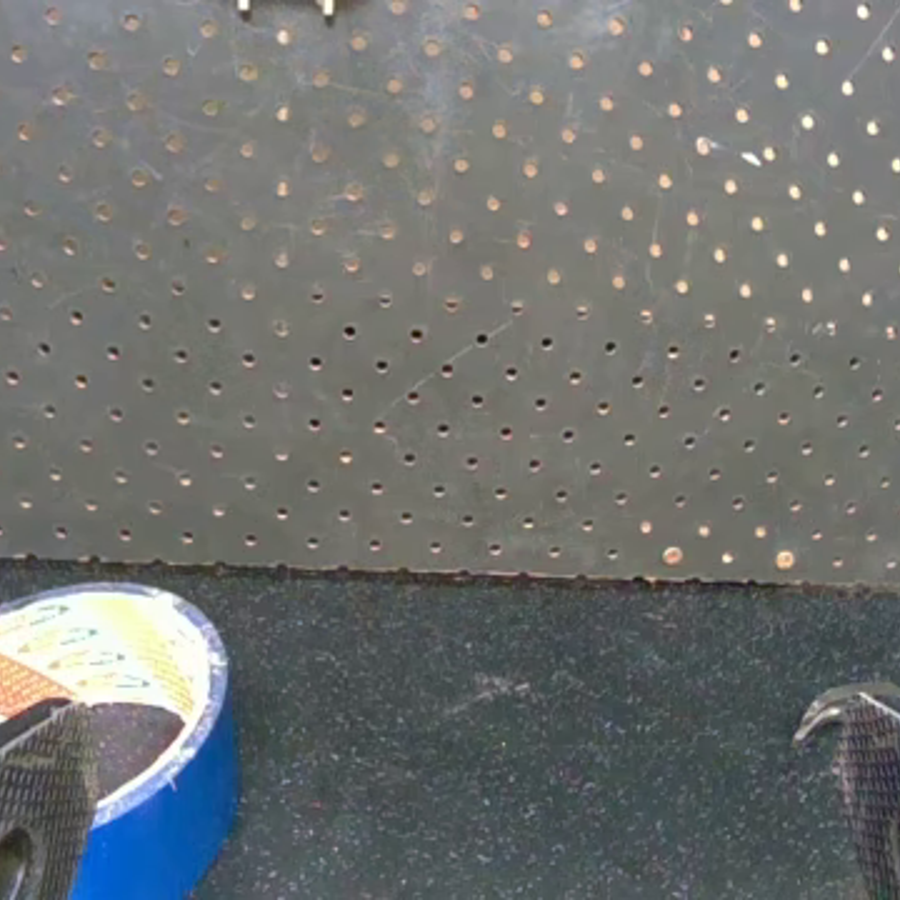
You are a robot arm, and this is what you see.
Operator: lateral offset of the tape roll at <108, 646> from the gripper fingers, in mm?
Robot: 121 mm to the left
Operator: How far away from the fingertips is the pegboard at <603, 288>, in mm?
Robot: roughly 241 mm
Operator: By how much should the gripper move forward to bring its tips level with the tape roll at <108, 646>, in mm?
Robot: roughly 131 mm
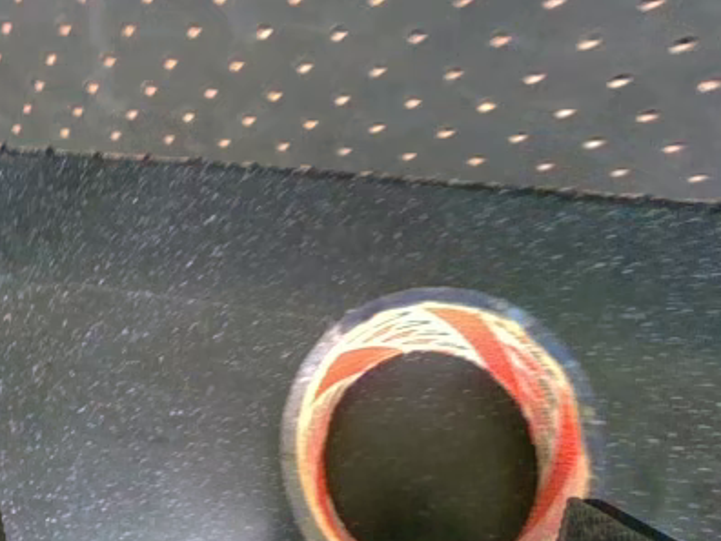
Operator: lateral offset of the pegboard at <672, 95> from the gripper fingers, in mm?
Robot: 122 mm to the right
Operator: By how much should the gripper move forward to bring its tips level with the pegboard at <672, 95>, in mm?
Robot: roughly 131 mm
